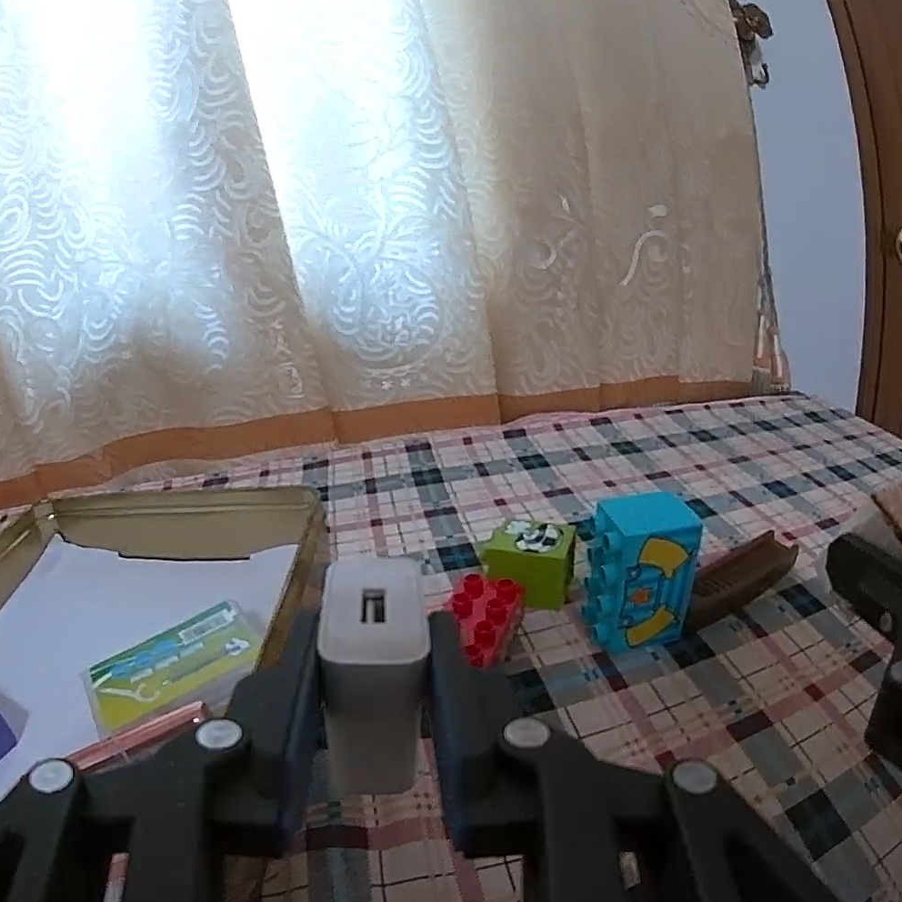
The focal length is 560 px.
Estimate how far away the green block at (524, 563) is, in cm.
27.7
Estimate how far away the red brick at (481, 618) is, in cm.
24.2
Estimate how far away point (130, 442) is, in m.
0.479
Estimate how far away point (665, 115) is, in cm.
35.9
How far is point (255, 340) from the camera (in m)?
0.429
